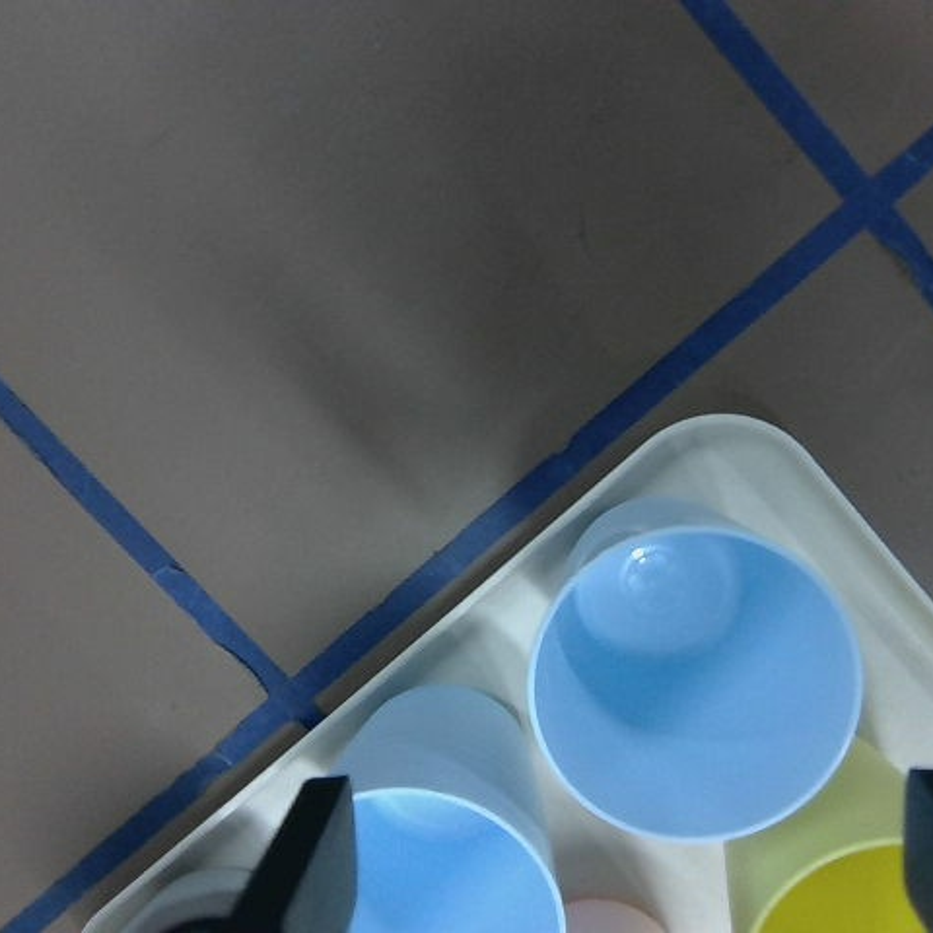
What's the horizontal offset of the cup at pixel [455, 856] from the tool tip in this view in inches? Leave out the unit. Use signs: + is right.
-1.7
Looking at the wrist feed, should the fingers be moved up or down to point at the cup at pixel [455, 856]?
down
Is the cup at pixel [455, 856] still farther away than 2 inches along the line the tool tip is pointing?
yes
